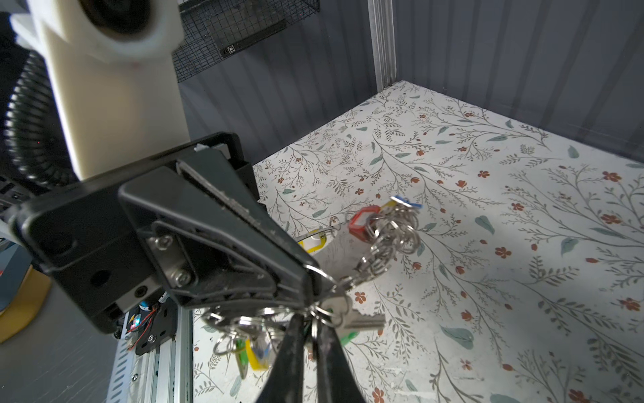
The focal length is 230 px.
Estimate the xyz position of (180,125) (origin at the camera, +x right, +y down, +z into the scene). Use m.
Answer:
(-0.068, -0.035, 0.119)

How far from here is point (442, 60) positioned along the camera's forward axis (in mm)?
557

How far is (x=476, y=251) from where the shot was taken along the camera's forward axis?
318 mm

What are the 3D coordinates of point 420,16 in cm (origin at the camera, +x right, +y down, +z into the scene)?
(27.0, -41.1, 55.2)

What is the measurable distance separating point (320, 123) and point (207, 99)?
345 millimetres

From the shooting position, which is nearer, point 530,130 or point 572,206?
point 572,206

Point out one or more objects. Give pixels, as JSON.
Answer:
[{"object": "keyring", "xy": [394, 237]}, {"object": "green tag", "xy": [349, 338]}, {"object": "keys", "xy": [361, 322]}]

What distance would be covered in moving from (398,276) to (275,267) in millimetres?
304

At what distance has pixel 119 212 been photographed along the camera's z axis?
92 mm

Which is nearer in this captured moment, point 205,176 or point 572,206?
point 205,176

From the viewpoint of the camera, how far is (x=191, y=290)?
107 millimetres

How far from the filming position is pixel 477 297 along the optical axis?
0.28m

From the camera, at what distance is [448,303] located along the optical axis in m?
0.29

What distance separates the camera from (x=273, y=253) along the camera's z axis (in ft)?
0.26

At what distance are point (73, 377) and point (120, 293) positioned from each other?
51.5 cm

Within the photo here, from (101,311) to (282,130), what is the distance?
658mm

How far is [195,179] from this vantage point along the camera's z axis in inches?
3.89

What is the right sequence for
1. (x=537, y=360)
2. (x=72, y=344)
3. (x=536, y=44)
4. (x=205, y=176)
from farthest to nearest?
(x=72, y=344)
(x=536, y=44)
(x=537, y=360)
(x=205, y=176)
